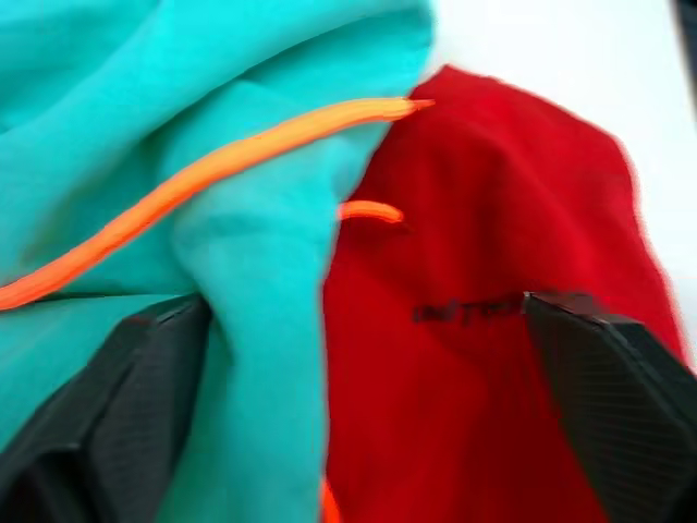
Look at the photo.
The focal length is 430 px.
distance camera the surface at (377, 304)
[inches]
Approximately 4.4 in
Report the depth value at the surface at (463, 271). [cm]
Approximately 11.4 cm
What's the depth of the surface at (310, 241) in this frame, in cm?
Approximately 8.5 cm
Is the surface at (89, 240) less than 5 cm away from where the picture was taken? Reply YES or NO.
NO
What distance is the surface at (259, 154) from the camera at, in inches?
Approximately 3.4 in
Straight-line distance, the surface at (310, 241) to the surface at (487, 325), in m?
Approximately 0.054 m
